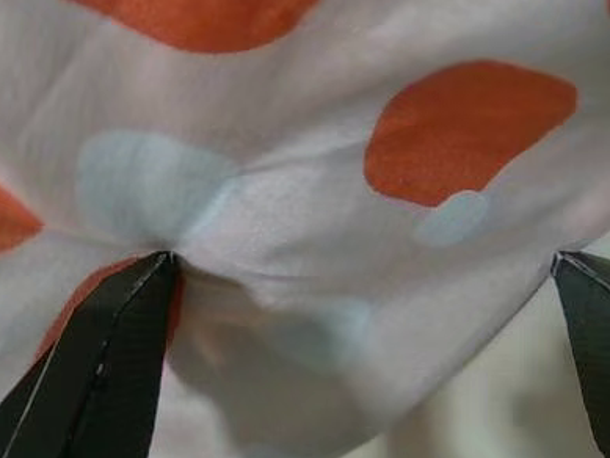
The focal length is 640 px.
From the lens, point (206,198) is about 10 cm away.
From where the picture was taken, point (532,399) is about 12 cm away.
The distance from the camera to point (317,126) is 9 cm.
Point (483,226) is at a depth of 10 cm.
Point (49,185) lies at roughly 9 cm from the camera.
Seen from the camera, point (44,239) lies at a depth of 10 cm.
